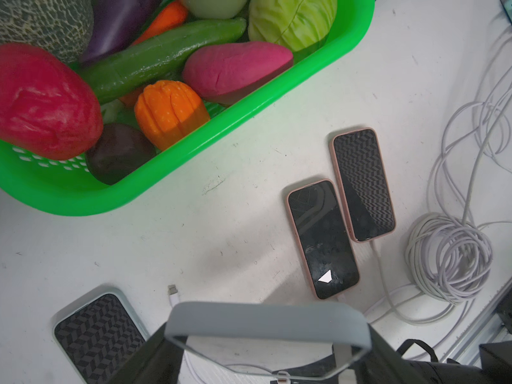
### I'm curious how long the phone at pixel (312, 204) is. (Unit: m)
around 0.148 m

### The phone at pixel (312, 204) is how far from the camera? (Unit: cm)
It's 29.8 cm away.

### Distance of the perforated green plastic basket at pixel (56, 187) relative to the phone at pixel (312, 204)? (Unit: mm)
That's roughly 274 mm.

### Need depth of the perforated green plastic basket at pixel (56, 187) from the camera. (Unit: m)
Estimated at 0.169 m.

